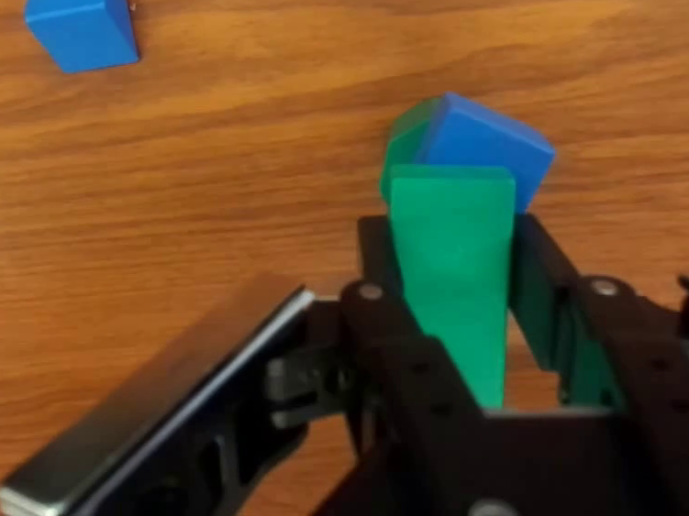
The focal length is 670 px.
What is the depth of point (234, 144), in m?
0.248
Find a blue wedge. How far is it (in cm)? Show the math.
Location: (83, 11)
Edge pixels: (25, 20), (129, 2)
Size in pixels = √((129 - 25)² + (20 - 2)²) = 106 px
Actual size ≈ 3.4 cm
Depth = focal length · actual size / size in pixels = 670 · 3.4 / 106 = 21.5 cm
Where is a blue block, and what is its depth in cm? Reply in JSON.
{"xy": [486, 146], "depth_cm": 17.5}
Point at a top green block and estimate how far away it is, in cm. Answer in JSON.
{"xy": [457, 268], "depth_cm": 15.9}
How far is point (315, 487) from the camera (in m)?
0.279
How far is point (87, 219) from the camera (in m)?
0.260
